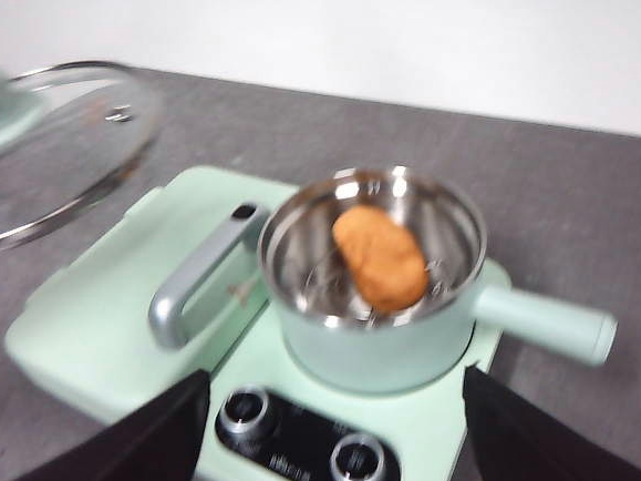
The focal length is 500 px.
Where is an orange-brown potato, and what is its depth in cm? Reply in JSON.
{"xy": [382, 254], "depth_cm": 33.7}
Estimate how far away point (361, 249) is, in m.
0.34
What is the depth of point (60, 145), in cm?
77.4
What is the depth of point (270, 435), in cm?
34.2
